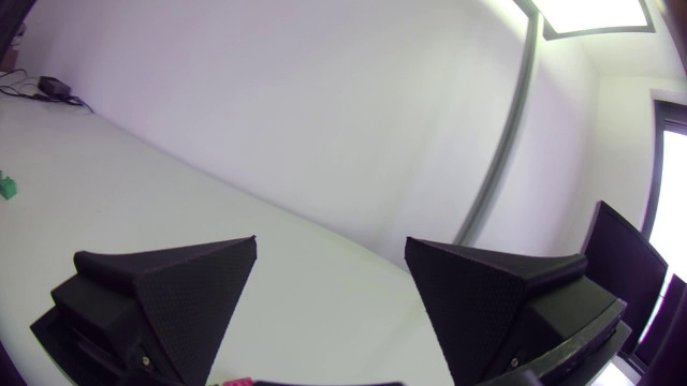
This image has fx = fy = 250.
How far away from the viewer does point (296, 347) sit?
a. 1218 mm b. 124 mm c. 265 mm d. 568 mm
c.
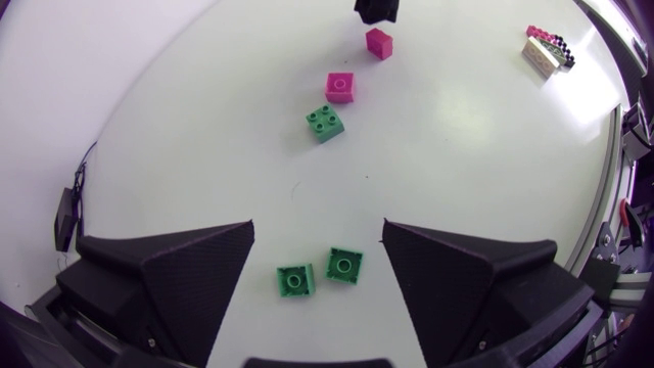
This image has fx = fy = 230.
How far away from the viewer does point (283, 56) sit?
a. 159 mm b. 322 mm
b.
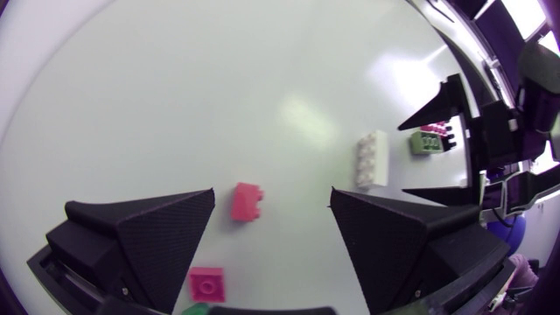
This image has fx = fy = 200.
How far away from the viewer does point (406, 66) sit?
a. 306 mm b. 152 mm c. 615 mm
a.
